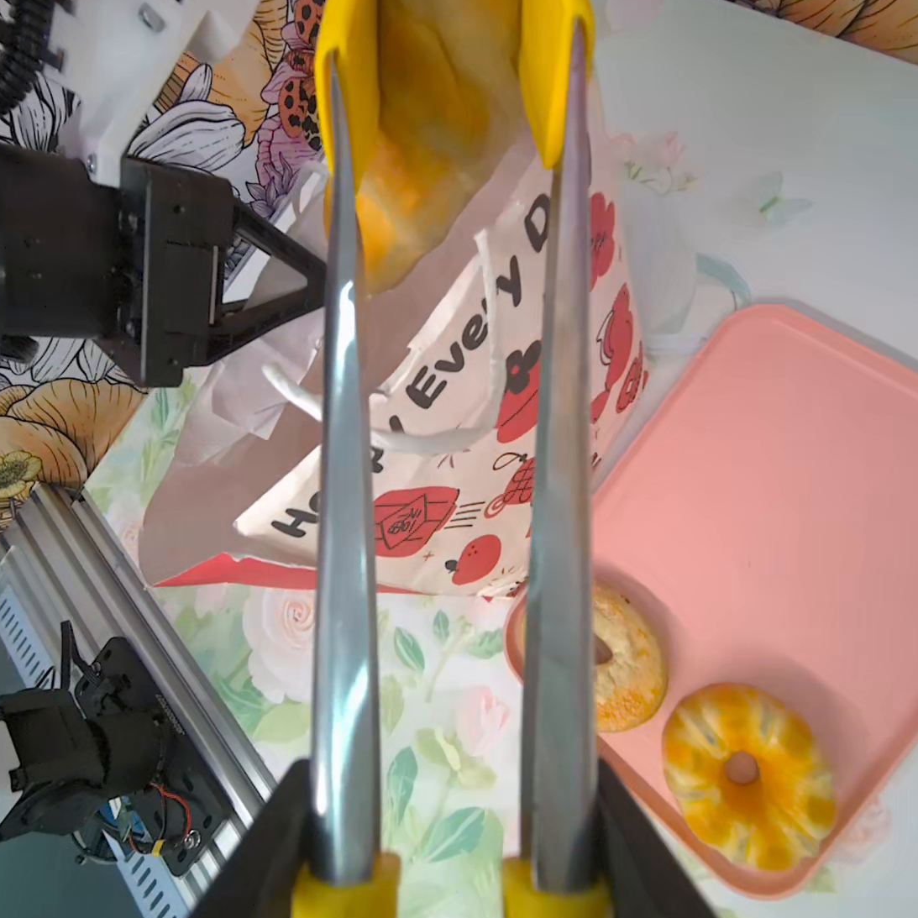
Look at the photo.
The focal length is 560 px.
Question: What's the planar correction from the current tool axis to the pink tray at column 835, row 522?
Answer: right 23.8 centimetres, down 10.3 centimetres

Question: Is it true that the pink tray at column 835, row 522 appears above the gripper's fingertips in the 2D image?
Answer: yes

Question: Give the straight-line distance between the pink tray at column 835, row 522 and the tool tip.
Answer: 35.1 centimetres

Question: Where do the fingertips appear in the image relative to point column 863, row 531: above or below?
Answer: below

